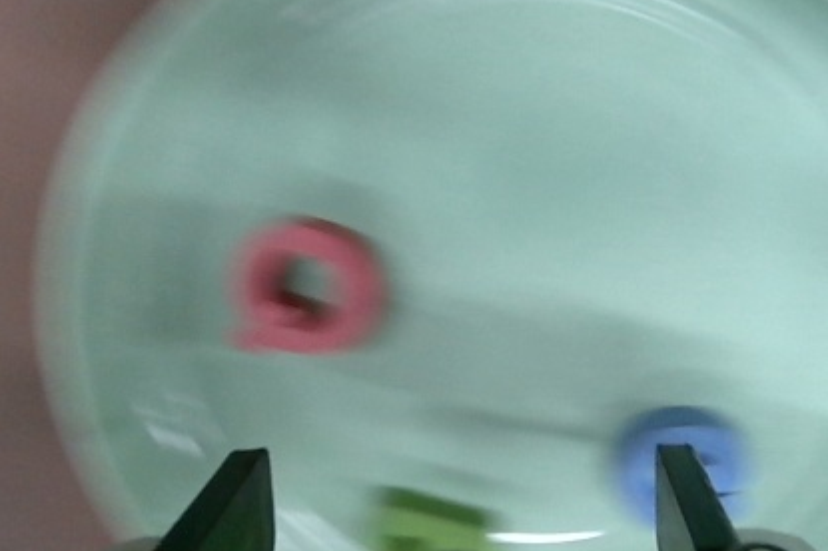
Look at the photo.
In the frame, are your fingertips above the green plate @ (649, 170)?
no

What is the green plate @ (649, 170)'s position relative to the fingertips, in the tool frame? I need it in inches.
right: 1.6 inches, up: 2.5 inches, forward: 0.4 inches

